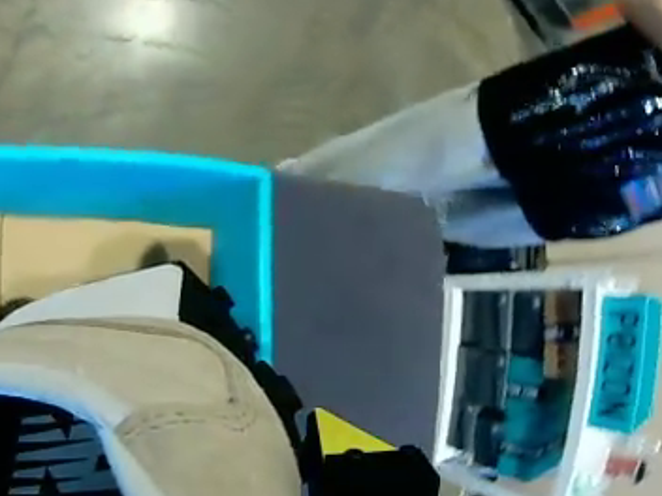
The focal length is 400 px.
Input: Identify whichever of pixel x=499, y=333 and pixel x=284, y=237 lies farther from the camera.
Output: pixel x=499, y=333
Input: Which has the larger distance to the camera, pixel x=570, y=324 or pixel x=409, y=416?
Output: pixel x=570, y=324
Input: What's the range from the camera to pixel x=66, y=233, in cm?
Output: 30.3 cm
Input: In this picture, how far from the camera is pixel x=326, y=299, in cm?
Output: 44.8 cm
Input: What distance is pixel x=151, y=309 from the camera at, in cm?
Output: 11.1 cm
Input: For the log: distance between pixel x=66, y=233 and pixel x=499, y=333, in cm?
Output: 132.5 cm
